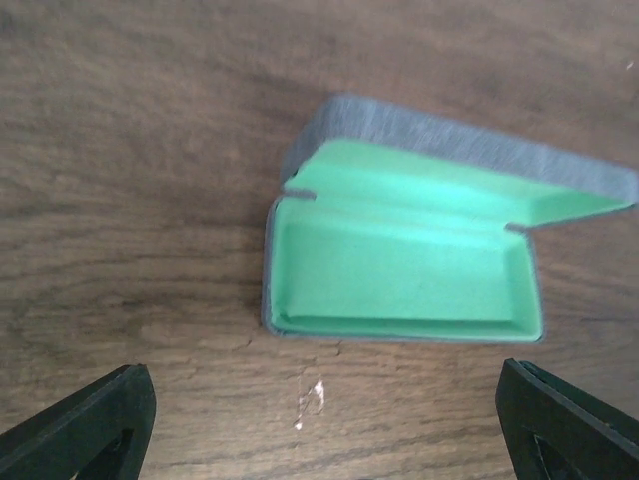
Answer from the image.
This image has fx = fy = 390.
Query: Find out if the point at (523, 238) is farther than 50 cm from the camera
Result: no
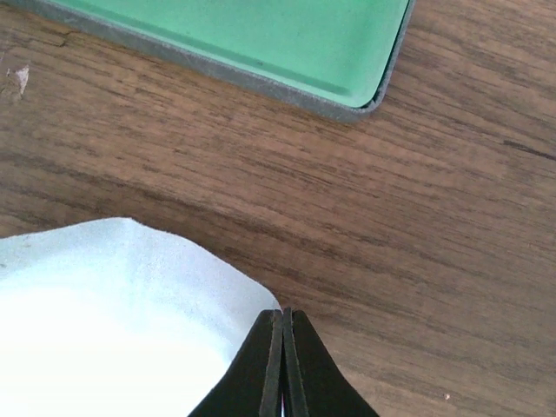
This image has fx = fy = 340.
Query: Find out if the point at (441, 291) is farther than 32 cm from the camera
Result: no
